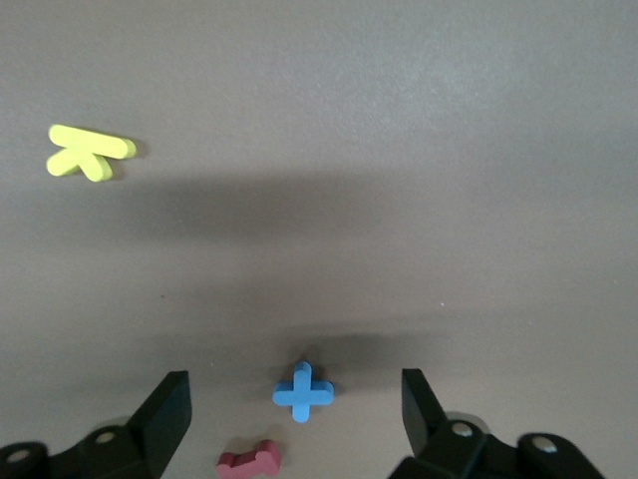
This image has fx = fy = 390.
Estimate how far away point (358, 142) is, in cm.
16.7
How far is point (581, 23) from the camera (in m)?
0.15
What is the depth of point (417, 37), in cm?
15.7
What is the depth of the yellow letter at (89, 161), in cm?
16.6
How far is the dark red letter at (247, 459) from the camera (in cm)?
21.0
